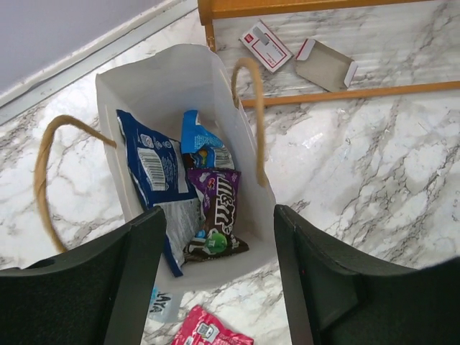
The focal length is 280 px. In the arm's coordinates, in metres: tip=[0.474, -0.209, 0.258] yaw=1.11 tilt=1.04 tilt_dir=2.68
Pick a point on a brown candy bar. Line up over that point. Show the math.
Brown candy bar: pixel (218, 204)
Going straight down, the gripper lands at: (224, 217)
Error right in the picture ≈ -0.006 m
Error up in the picture ≈ 0.013 m
Picture right, in the arm's axes = (cos(yaw), sin(yaw)) = (cos(1.11), sin(1.11)) = (0.445, 0.896)
Picture up, in the arm's axes = (-sin(yaw), cos(yaw)) = (-0.896, 0.445)
Move = error right × picture right + error up × picture up = -0.006 × (0.445, 0.896) + 0.013 × (-0.896, 0.445) = (-0.014, 0.000) m
New position = tip + move = (0.474, -0.209) + (-0.014, 0.000) = (0.460, -0.209) m
Length of the move = √((-0.014)² + 0.000²) = 0.014 m
Lined up before moving (within 0.02 m)? 0.014 < 0.02, so yes
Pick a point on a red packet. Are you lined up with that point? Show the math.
Red packet: pixel (212, 332)
Going straight down, the gripper lands at: (224, 217)
Error right in the picture ≈ -0.018 m
Error up in the picture ≈ -0.143 m
Picture right, in the arm's axes = (cos(yaw), sin(yaw)) = (cos(1.11), sin(1.11)) = (0.445, 0.896)
Picture up, in the arm's axes = (-sin(yaw), cos(yaw)) = (-0.896, 0.445)
Move = error right × picture right + error up × picture up = -0.018 × (0.445, 0.896) + (-0.143) × (-0.896, 0.445) = (0.120, -0.080) m
New position = tip + move = (0.474, -0.209) + (0.120, -0.080) = (0.594, -0.289) m
Length of the move = √(0.120² + (-0.080)²) = 0.144 m
Lined up (within 0.02 m)? 0.144 ≥ 0.02, so no
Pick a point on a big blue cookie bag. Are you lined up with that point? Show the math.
Big blue cookie bag: pixel (147, 167)
Going straight down, the gripper lands at: (224, 217)
Error right in the picture ≈ -0.062 m
Error up in the picture ≈ 0.040 m
Picture right, in the arm's axes = (cos(yaw), sin(yaw)) = (cos(1.11), sin(1.11)) = (0.445, 0.896)
Picture up, in the arm's axes = (-sin(yaw), cos(yaw)) = (-0.896, 0.445)
Move = error right × picture right + error up × picture up = -0.062 × (0.445, 0.896) + 0.040 × (-0.896, 0.445) = (-0.063, -0.038) m
New position = tip + move = (0.474, -0.209) + (-0.063, -0.038) = (0.411, -0.247) m
Length of the move = √((-0.063)² + (-0.038)²) = 0.074 m
Lined up (within 0.02 m)? 0.074 ≥ 0.02, so no
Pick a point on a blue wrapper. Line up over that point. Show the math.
Blue wrapper: pixel (200, 138)
Going straight down, the gripper lands at: (224, 217)
Error right in the picture ≈ -0.024 m
Error up in the picture ≈ 0.081 m
Picture right, in the arm's axes = (cos(yaw), sin(yaw)) = (cos(1.11), sin(1.11)) = (0.445, 0.896)
Picture up, in the arm's axes = (-sin(yaw), cos(yaw)) = (-0.896, 0.445)
Move = error right × picture right + error up × picture up = -0.024 × (0.445, 0.896) + 0.081 × (-0.896, 0.445) = (-0.083, 0.015) m
New position = tip + move = (0.474, -0.209) + (-0.083, 0.015) = (0.391, -0.194) m
Length of the move = √((-0.083)² + 0.015²) = 0.084 m
Lined up before moving (within 0.02 m)? 0.084 ≥ 0.02, so no
